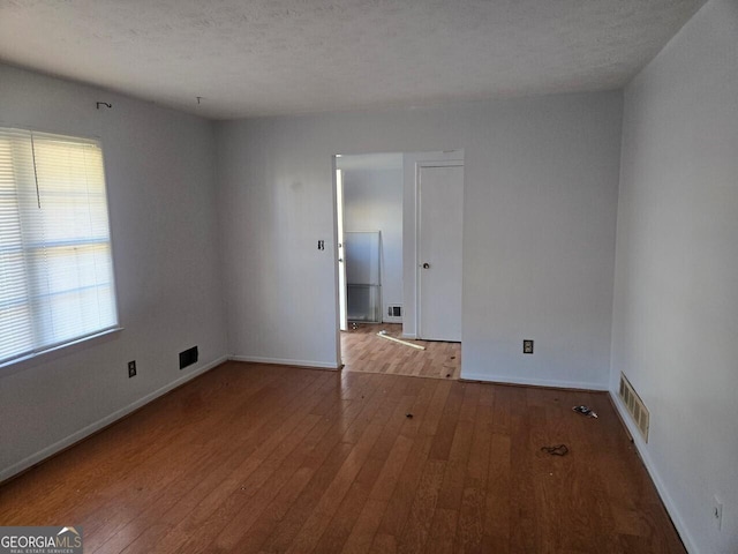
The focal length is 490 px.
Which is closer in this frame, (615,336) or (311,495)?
(311,495)

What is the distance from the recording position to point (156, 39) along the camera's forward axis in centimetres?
225

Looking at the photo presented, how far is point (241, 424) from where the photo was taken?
11.1 ft

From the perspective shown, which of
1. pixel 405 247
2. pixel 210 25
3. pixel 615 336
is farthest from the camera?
pixel 405 247

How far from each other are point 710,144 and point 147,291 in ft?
11.6

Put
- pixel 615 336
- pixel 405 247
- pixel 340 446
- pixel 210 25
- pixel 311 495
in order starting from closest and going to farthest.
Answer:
pixel 210 25, pixel 311 495, pixel 340 446, pixel 615 336, pixel 405 247

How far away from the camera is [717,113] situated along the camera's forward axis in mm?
1860

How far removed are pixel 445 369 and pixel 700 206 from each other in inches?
109

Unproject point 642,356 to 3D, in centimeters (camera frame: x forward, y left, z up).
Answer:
(289, -161, -47)

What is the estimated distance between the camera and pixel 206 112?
4.05m

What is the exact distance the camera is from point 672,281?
7.68 ft

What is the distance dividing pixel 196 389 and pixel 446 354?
2.39 meters

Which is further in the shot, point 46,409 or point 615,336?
point 615,336

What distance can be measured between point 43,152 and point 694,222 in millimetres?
3374

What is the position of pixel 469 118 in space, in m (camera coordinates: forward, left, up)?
(3.83, -0.79, 1.24)

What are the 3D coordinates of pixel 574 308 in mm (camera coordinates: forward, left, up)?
(3787, -1589, -245)

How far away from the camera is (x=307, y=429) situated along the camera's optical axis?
10.8 ft

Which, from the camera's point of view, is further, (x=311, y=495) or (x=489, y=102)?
(x=489, y=102)

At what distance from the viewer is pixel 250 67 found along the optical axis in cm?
272

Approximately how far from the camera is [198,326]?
4.34 metres

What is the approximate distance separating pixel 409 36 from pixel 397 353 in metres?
3.35

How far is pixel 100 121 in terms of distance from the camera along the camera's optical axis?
128 inches

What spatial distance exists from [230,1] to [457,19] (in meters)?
0.91
